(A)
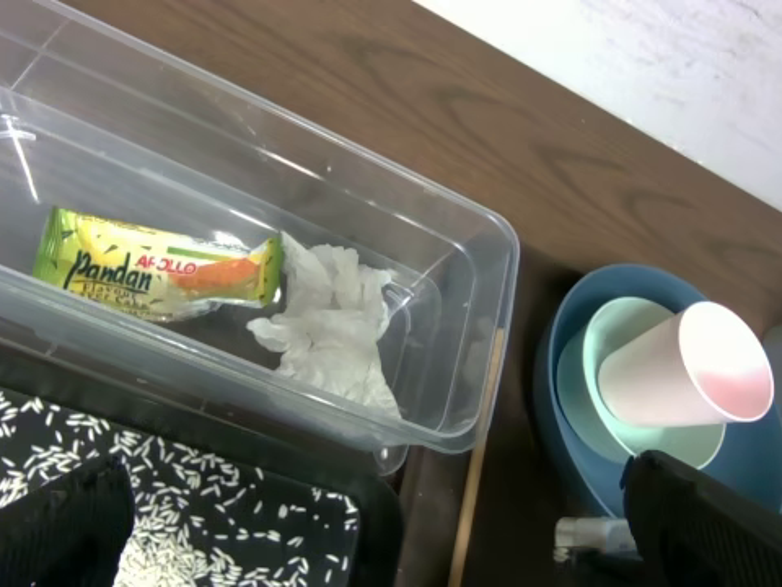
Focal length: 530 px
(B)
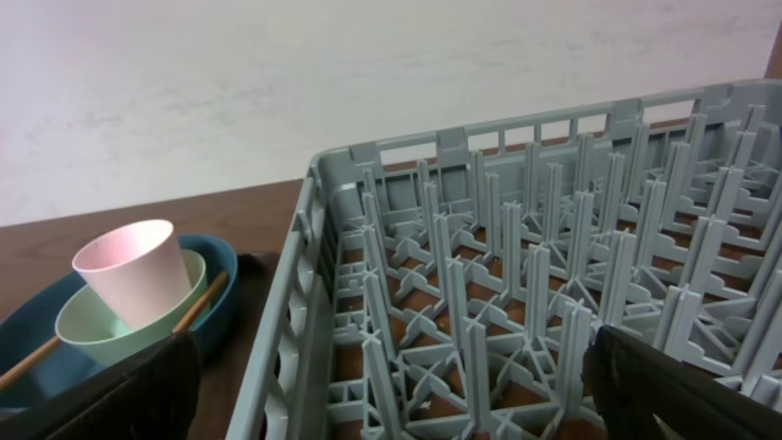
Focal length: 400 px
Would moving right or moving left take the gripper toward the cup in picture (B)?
left
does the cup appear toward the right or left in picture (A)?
right
